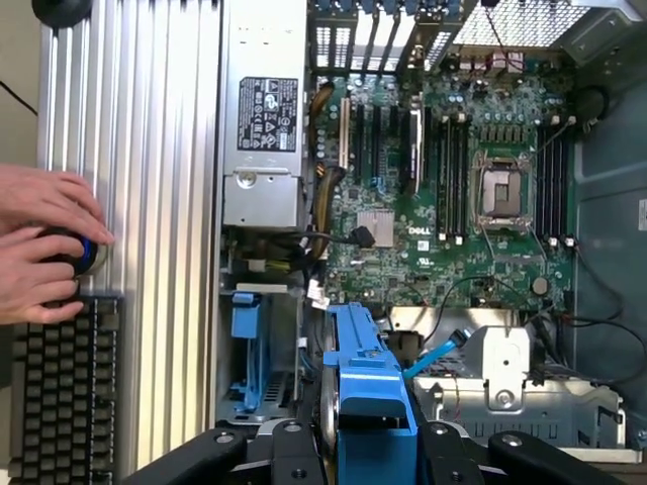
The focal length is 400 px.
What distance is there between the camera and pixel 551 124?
0.487 meters

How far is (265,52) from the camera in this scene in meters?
0.343

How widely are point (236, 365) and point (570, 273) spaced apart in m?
0.415

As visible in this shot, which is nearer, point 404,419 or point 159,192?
point 404,419

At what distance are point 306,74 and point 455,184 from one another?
228 mm

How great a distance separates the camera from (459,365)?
0.456 m

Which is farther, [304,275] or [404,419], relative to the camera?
[304,275]

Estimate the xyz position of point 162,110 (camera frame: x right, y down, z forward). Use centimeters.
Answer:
(-20.9, -17.8, 51.4)

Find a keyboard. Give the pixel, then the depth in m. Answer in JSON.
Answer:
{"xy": [56, 393], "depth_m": 0.473}

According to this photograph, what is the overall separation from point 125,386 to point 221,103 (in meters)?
0.379

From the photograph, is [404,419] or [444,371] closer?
[404,419]

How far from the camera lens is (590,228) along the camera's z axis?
45.9 cm

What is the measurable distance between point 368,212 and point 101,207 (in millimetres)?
341

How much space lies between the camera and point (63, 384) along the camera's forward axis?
18.47 inches

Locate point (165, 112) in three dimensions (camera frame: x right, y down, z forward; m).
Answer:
(-0.205, -0.175, 0.514)

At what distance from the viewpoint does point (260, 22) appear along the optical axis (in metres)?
0.342

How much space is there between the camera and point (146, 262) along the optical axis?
50.9 centimetres

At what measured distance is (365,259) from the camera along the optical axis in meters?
0.490
